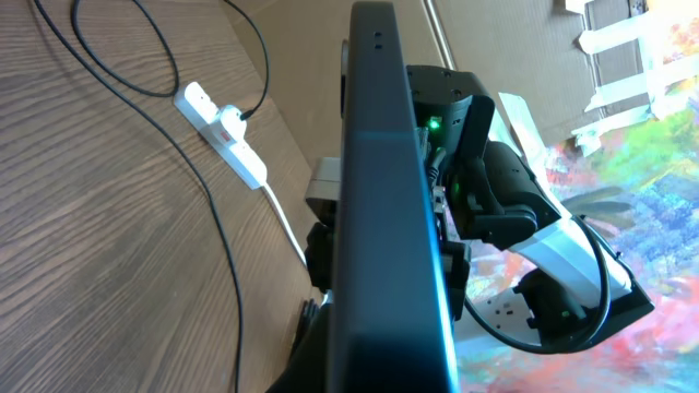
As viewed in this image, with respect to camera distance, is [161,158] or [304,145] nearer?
[161,158]

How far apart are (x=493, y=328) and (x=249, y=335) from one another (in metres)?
0.325

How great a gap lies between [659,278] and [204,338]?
1.319 meters

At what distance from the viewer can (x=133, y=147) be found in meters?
0.426

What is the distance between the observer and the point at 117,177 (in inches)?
15.31

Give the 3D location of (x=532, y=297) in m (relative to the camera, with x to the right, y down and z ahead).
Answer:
(0.227, 0.125, 0.441)

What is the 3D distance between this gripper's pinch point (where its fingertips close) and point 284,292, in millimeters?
558

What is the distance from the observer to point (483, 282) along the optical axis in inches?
43.13

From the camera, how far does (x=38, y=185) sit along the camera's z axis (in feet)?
1.018

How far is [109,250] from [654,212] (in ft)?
4.195

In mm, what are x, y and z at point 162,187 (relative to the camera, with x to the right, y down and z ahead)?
(-238, -13, 446)

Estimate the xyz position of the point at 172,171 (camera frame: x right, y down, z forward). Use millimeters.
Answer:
(-239, -34, 473)

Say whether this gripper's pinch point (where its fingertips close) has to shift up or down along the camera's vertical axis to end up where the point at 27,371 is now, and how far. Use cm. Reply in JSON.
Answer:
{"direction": "down", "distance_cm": 9.4}

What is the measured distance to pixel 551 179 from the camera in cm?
97.4

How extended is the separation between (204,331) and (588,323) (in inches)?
17.31

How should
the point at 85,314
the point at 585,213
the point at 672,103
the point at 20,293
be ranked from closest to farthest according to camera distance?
the point at 20,293
the point at 85,314
the point at 672,103
the point at 585,213

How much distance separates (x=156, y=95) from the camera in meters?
0.497

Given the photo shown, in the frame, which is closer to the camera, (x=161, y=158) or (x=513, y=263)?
(x=161, y=158)

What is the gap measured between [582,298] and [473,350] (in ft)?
0.469

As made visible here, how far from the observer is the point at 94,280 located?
32.5cm

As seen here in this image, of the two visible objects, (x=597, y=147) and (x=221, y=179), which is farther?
(x=597, y=147)

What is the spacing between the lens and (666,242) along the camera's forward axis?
3.398 ft

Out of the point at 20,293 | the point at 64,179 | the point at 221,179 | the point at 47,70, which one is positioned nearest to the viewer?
the point at 20,293

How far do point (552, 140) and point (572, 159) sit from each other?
95mm

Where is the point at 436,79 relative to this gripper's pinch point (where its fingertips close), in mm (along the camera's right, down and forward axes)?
(59, -113, 143)

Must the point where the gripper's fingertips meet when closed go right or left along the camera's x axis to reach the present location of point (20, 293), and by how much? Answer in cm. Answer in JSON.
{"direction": "left", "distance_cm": 25.2}

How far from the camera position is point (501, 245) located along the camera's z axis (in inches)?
11.41
